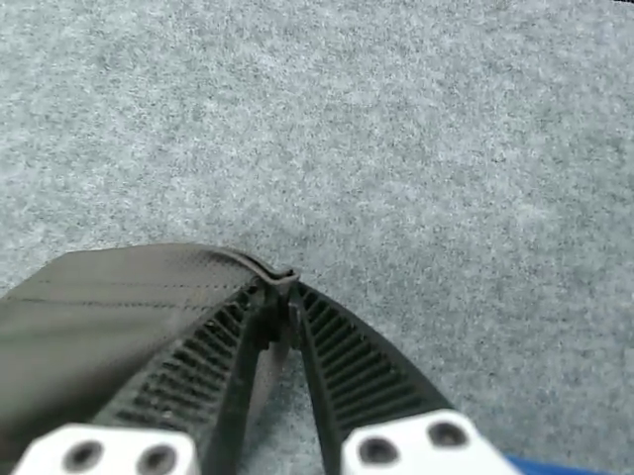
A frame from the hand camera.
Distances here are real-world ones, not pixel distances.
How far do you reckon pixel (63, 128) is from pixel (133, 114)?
0.033 m

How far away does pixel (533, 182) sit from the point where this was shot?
0.183 m

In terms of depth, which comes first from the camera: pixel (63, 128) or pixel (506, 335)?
Pixel (506, 335)

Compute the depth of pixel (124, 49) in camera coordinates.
0.216 m

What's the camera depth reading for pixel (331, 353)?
0.104 m

